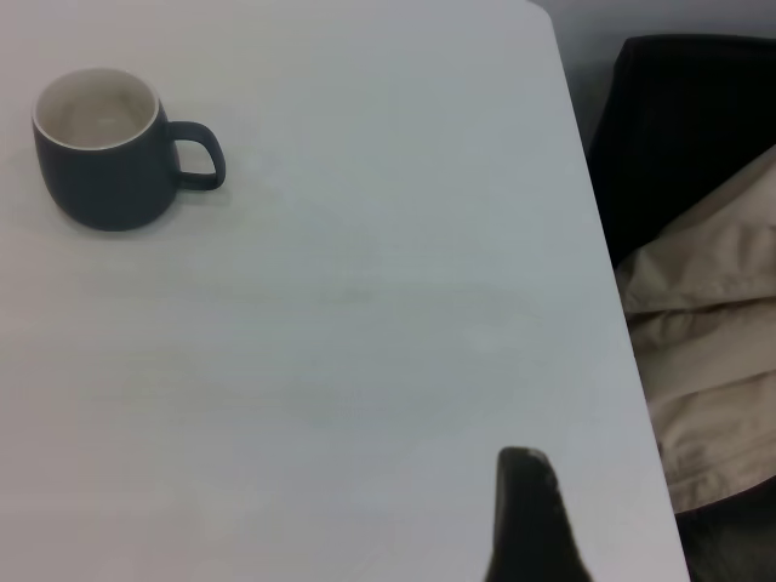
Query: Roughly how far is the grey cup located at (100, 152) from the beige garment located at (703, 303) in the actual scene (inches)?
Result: 20.1 inches
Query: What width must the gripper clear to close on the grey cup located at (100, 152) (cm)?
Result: 9.8 centimetres
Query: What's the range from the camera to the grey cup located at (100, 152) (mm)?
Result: 483 millimetres
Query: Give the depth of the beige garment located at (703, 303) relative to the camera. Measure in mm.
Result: 658 millimetres
